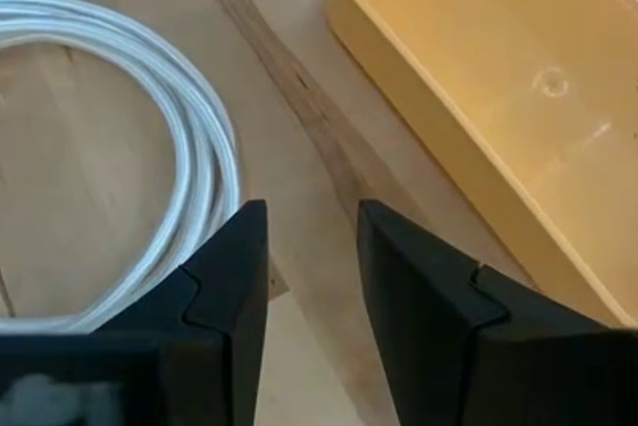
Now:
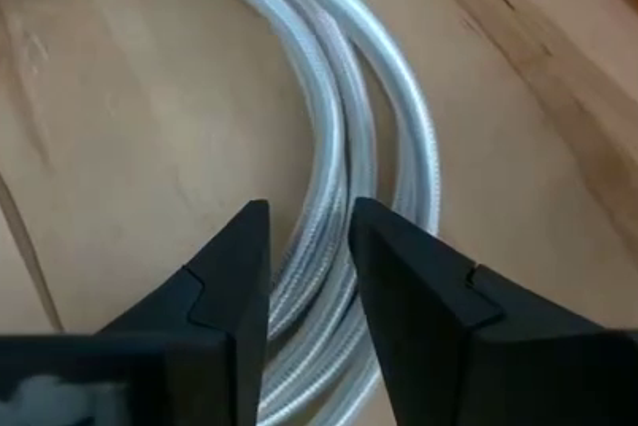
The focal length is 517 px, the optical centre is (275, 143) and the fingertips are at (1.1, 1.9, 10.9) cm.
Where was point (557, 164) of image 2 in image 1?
[323, 186]
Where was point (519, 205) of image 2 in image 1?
[301, 211]
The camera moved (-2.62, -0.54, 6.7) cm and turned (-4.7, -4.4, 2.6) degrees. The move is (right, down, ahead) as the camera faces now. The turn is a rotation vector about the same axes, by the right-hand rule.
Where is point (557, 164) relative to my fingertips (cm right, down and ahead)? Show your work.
In image 1: (323, 186)
Lens distortion: small
Corrected for the turn = (323, 186) rotated by (4.7, 4.4, -2.6) degrees = (364, 141)
Parallax in x = 364 - 557 = -193 px
Pixels from centre = 364 - 275 = 89 px
Depth = (focal length · move right - pixels from centre · move ahead) / parallax = (517 · (-2.62) - 89 · 6.7) / (-193) = (-1354.54 - 596.3) / (-193) = -1950.84 / (-193) = 10.1 cm
Right of the camera = (x - centre x) · depth / focal length = (557 - 275) · 10.1 / 517 = 5.5 cm
Down from the camera = (y - centre y) · depth / focal length = (164 - 143) · 10.1 / 517 = 0.4 cm
Offset = (right, down, depth) - fingertips = (5.5, 0.4, 10.1) - (1.1, 1.9, 10.9) = (4.4, -1.5, -0.8) cm
Would the fingertips close on that exact spot? maybe
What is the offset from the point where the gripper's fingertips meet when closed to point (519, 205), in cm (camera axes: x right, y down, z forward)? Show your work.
In image 1: (301, 211)
Lens distortion: small
Corrected for the turn = (301, 211) rotated by (4.7, 4.4, -2.6) degrees = (343, 166)
Parallax in x = 343 - 519 = -176 px
Pixels from centre = 343 - 275 = 68 px
Depth = (focal length · move right - pixels from centre · move ahead) / parallax = (517 · (-2.62) - 68 · 6.7) / (-176) = (-1354.54 - 455.6) / (-176) = -1810.14 / (-176) = 10.3 cm
Right of the camera = (x - centre x) · depth / focal length = (519 - 275) · 10.3 / 517 = 4.9 cm
Down from the camera = (y - centre y) · depth / focal length = (205 - 143) · 10.3 / 517 = 1.2 cm
Offset = (right, down, depth) - fingertips = (4.9, 1.2, 10.3) - (1.1, 1.9, 10.9) = (3.8, -0.7, -0.6) cm
Would the fingertips close on that exact spot? maybe
